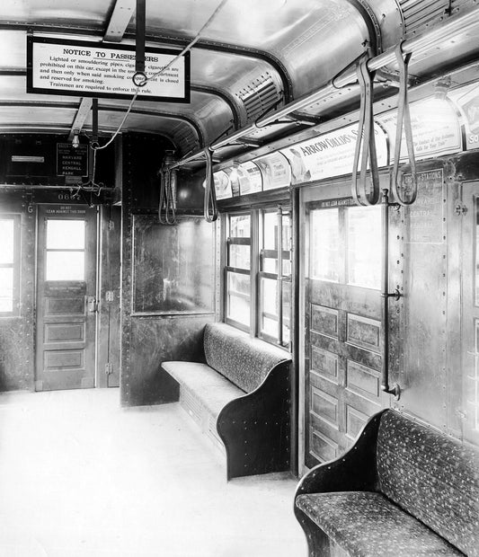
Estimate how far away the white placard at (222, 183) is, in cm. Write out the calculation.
Edges: (221, 170), (224, 199)
Actual size ≈ 33.2 cm
Apparent size = √((224 - 221)² + (199 - 170)²) = 29 px
Focal length ≈ 550 px
Distance = focal length · actual size / apparent size = 550 · 33.2 / 29 = 629.7 cm
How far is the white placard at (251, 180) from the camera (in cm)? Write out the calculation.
Edges: (249, 161), (249, 194)
Actual size ≈ 32.9 cm
Apparent size = 194 - 161 = 33 px
Distance = focal length · actual size / apparent size = 550 · 32.9 / 33 = 548.3 cm
